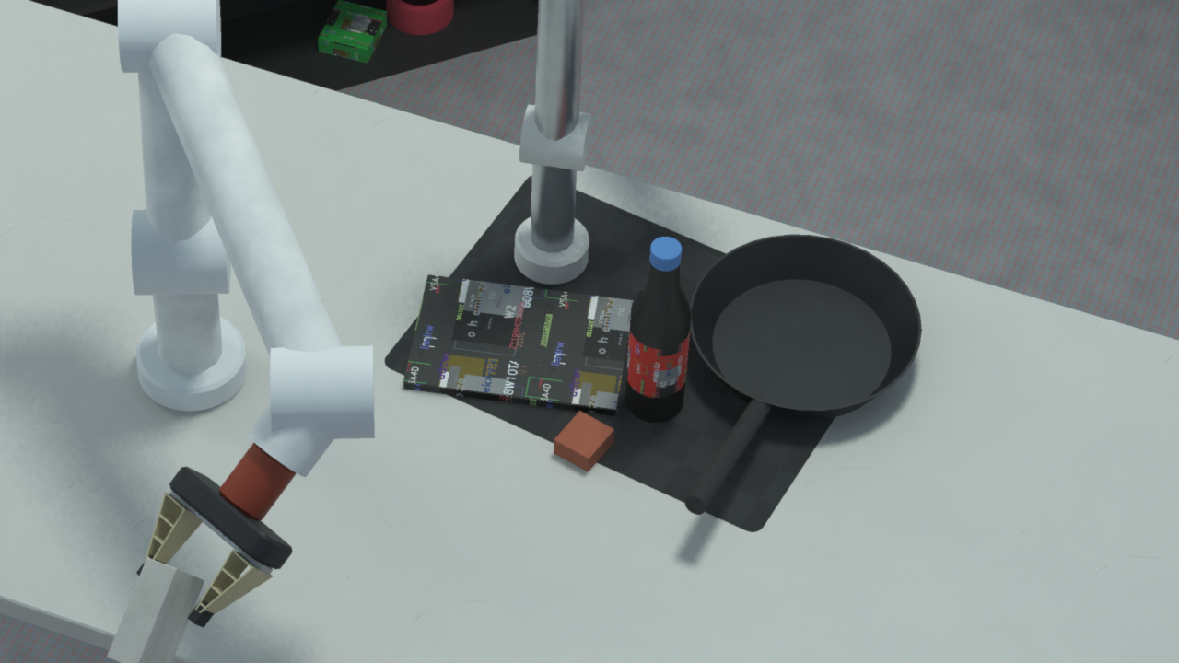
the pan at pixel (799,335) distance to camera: 332 cm
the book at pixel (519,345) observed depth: 329 cm
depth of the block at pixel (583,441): 320 cm
